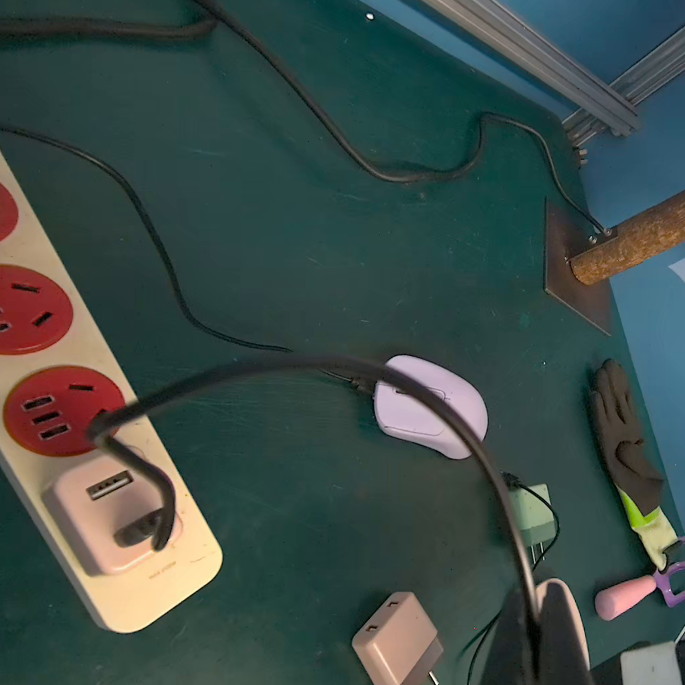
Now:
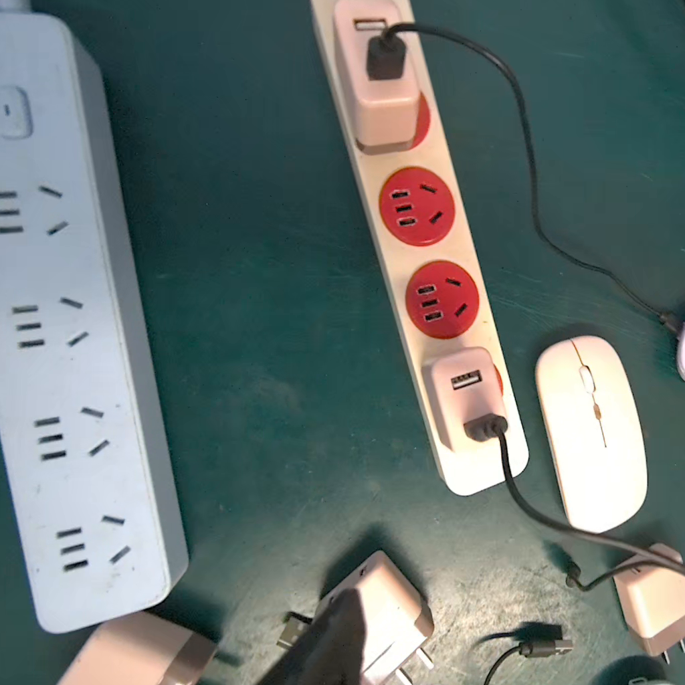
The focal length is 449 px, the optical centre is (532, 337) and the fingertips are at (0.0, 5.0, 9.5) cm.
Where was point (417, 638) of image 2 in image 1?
out of view
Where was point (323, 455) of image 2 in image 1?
out of view
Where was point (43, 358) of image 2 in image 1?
out of view
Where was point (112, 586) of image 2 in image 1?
out of view
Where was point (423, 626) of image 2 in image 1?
out of view
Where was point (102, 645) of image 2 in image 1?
out of view
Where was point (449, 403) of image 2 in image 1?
[88, 519]
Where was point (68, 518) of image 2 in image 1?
out of view
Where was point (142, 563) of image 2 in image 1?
out of view
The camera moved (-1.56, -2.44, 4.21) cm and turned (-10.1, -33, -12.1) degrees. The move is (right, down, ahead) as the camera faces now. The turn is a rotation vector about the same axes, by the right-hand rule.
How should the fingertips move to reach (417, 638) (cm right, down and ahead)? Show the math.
Same point in image 1: out of view, so can't triangulate
Depth ≈ 21.8 cm
Right of the camera ≈ -5.6 cm
Down from the camera ≈ 13.6 cm
Offset = (right, down, depth) − fingertips = (-5.6, 13.6, 21.8) − (0.0, 5.0, 9.5) = (-5.6, 8.6, 12.3) cm
If I closed now, would that point be between the fingertips? no
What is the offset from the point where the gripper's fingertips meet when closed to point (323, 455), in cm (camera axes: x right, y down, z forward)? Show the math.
Same point in image 1: out of view, so can't triangulate
Depth ≈ 23.2 cm
Right of the camera ≈ -10.8 cm
Down from the camera ≈ 5.6 cm
Offset = (right, down, depth) − fingertips = (-10.8, 5.6, 23.2) − (0.0, 5.0, 9.5) = (-10.8, 0.6, 13.7) cm
If I closed now, would that point be between the fingertips? no
